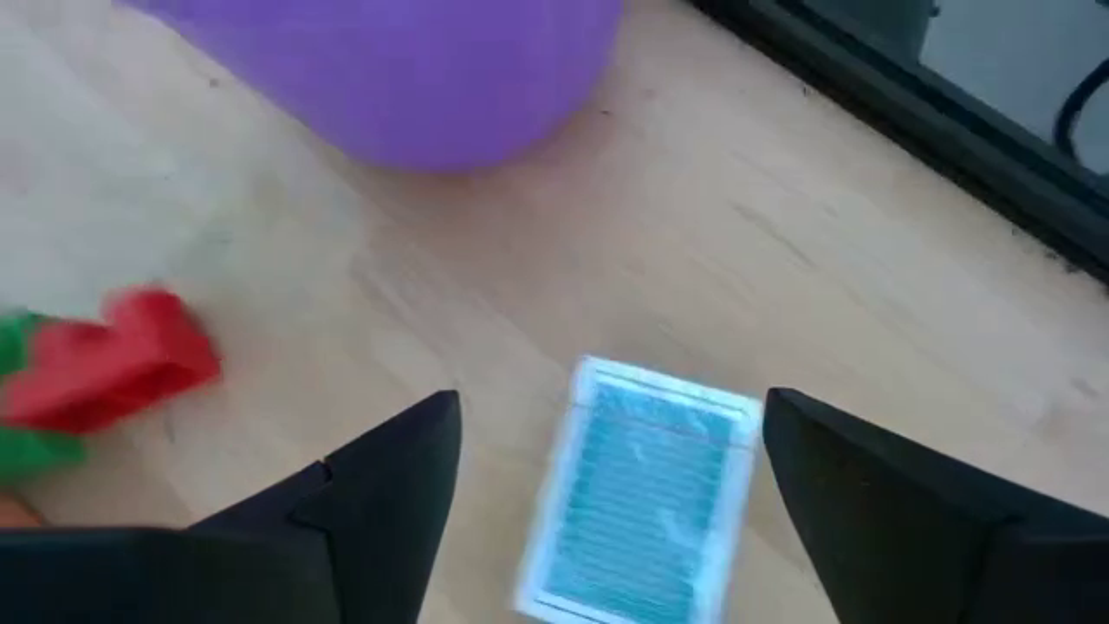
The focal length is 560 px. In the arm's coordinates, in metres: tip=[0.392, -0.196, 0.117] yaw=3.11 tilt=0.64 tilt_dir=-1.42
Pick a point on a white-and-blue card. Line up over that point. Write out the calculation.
White-and-blue card: pixel (645, 486)
Going straight down, the gripper lands at: (621, 437)
Gap right in the image ≈ 0.008 m
Gap up in the image ≈ -0.017 m
Image right, in the arm's axes = (cos(yaw), sin(yaw)) = (cos(3.11), sin(3.11)) = (-1.000, 0.032)
Image up, in the arm's axes = (-sin(yaw), cos(yaw)) = (-0.032, -1.000)
Move = gap right * image right + gap up * image up = 0.008 * (-1.000, 0.032) + (-0.017) * (-0.032, -1.000) = (-0.007, 0.017) m
Target = tip + move = (0.392, -0.196) + (-0.007, 0.017) = (0.385, -0.179) m
Distance to move = sqrt((-0.007)^2 + 0.017^2) = 0.018 m
Lined up to begin with (within 0.02 m)? 0.018 < 0.02, so yes
